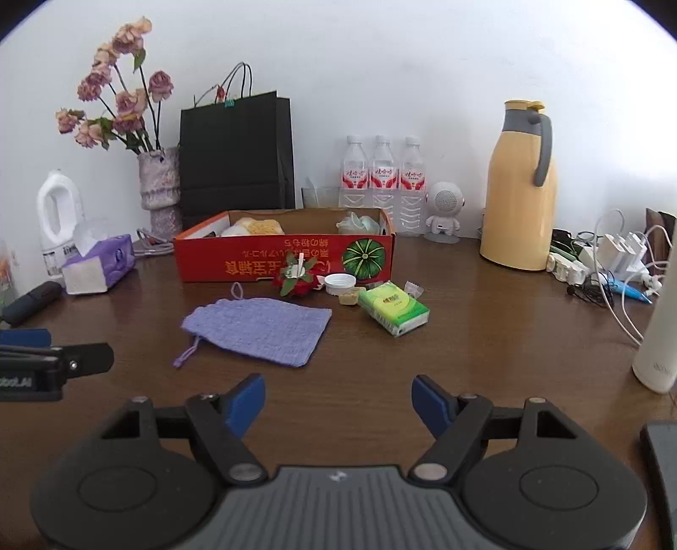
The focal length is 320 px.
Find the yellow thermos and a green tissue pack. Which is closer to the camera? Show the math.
Yellow thermos: pixel (521, 186), depth ~ 44.3 cm
Green tissue pack: pixel (394, 308), depth ~ 32.2 cm
Compare the depths: 32.2 < 44.3
Closer to the camera: green tissue pack
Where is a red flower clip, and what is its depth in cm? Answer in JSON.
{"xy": [296, 279], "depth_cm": 38.4}
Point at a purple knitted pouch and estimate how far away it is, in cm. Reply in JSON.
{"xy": [258, 328], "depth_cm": 31.8}
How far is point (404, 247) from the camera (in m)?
0.600
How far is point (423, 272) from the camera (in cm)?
48.3
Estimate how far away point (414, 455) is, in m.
0.187
